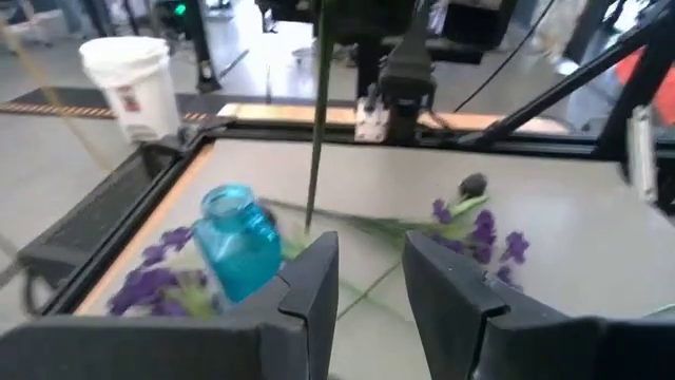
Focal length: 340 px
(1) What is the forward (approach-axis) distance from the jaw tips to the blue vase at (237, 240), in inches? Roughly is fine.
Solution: I'd say 7 inches.
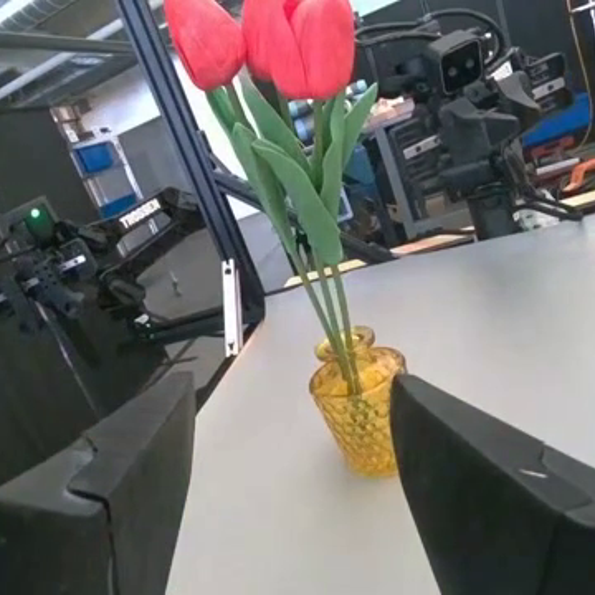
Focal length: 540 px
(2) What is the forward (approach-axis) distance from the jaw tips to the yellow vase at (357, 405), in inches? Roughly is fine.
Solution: I'd say 9 inches.
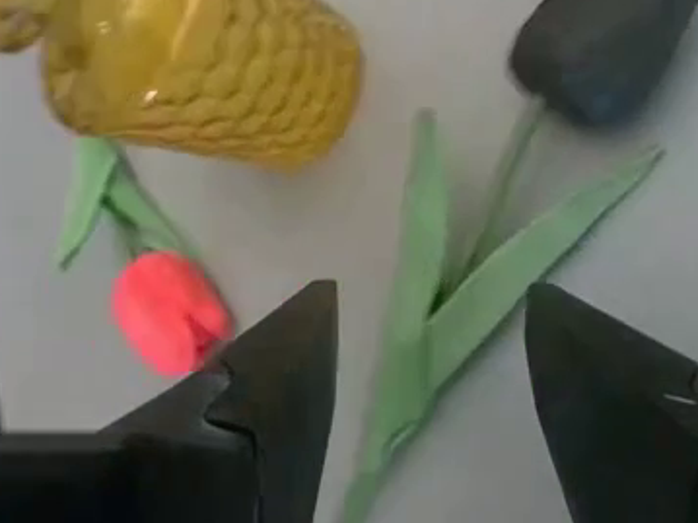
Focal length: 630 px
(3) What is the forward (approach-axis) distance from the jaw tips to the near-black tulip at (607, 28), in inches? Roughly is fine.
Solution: I'd say 2 inches.
